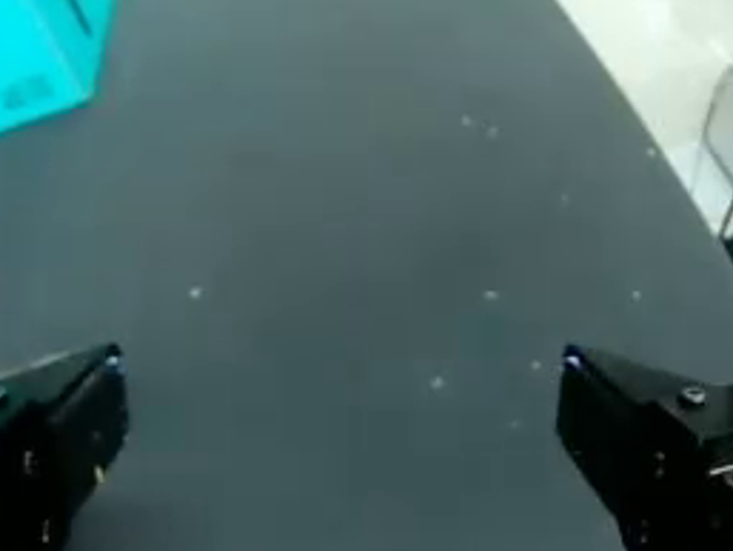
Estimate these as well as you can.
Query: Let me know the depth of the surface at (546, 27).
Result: Approx. 39.9cm
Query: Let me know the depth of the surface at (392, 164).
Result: Approx. 36.0cm
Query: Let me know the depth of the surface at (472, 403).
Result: Approx. 28.6cm
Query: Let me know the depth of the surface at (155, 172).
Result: Approx. 38.1cm
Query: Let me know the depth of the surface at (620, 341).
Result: Approx. 28.9cm
